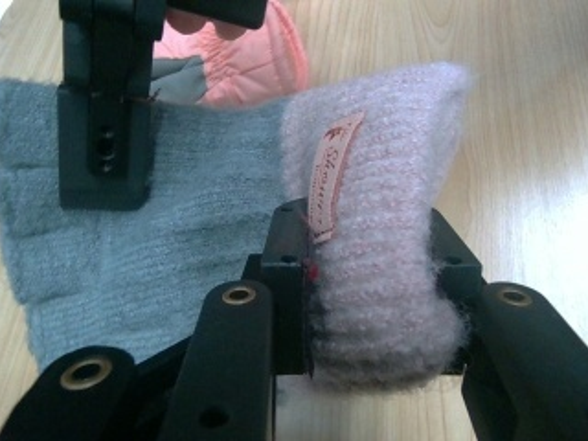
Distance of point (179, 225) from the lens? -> I'd say 12.1 cm.
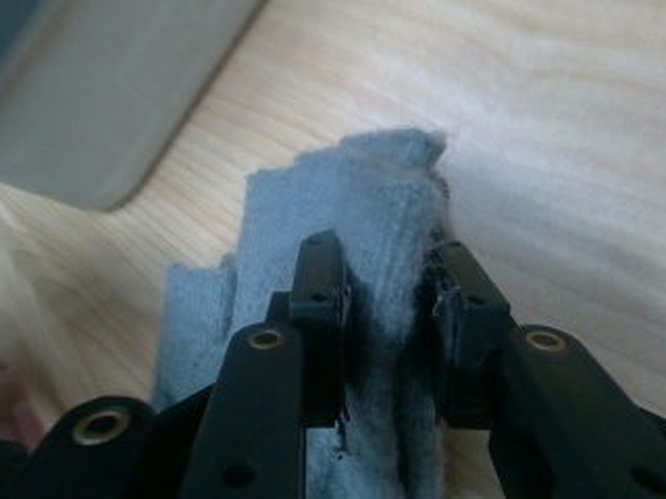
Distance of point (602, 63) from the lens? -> I'd say 14.0 cm.
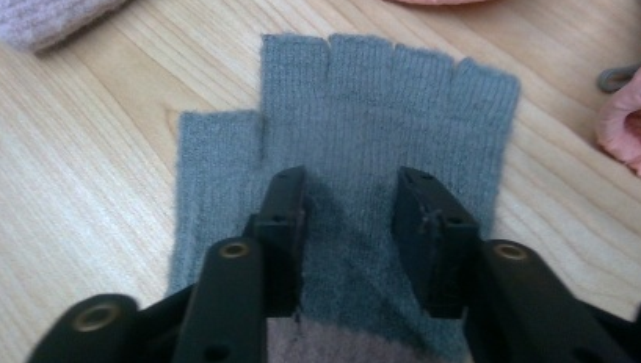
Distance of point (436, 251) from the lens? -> I'd say 6.9 cm.
